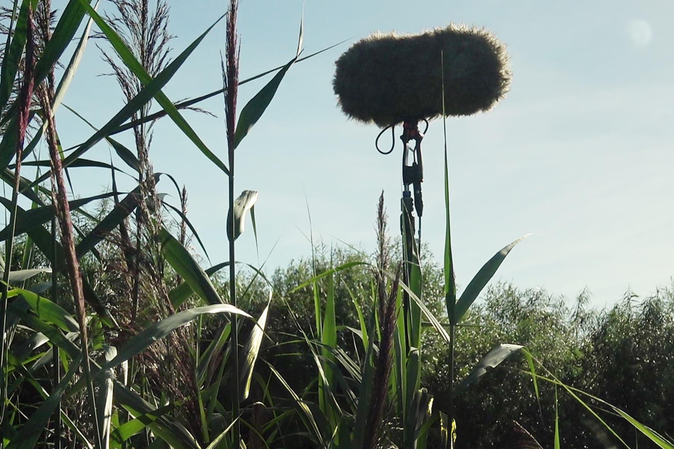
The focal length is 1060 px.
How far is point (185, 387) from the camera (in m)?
2.256
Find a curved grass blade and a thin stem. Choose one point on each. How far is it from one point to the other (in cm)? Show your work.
Curved grass blade: at (166, 329), depth ~ 209.0 cm
Thin stem: at (233, 318), depth ~ 237.9 cm
Offset across the image ~ 10.6 cm
Depth offset = 237.9 - 209.0 = 28.9 cm
Distance = sqrt(offset across the image**2 + depth offset**2) = sqrt(10.6**2 + 28.9**2) = 30.8 cm
